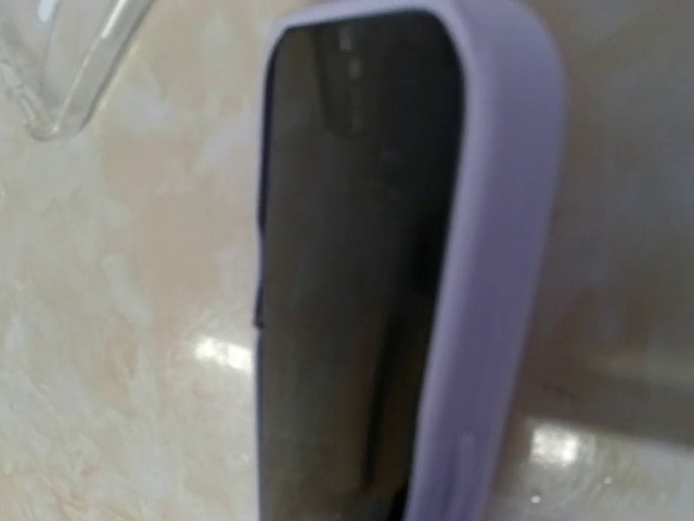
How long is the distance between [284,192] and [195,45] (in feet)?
0.153

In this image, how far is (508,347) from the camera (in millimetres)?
106

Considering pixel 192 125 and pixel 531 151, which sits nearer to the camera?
pixel 531 151

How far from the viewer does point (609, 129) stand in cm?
8.9

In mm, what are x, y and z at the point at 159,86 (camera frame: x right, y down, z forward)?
(-47, -45, 135)

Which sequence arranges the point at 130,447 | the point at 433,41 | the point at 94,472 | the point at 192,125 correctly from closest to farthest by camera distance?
the point at 433,41 < the point at 192,125 < the point at 130,447 < the point at 94,472

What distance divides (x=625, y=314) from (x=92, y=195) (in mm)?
147

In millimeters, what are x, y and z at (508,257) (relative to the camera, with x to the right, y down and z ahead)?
(30, -1, 98)

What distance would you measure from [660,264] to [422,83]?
5.3cm

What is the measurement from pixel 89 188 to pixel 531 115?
130mm

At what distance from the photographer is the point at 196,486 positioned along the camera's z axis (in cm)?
17.4

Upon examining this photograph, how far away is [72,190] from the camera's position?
164 millimetres

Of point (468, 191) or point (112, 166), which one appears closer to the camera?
point (468, 191)

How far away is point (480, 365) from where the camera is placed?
104 mm

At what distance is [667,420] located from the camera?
97 mm

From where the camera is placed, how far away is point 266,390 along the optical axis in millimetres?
135

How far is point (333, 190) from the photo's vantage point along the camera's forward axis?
10.2 cm

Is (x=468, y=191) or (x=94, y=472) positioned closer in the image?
(x=468, y=191)

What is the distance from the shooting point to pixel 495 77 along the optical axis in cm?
8.8

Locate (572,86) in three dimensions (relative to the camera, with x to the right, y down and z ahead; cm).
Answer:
(4.0, -3.1, 9.0)

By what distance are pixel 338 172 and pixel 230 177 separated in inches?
1.61

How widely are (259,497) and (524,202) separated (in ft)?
0.382

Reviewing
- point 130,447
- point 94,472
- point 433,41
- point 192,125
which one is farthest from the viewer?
point 94,472
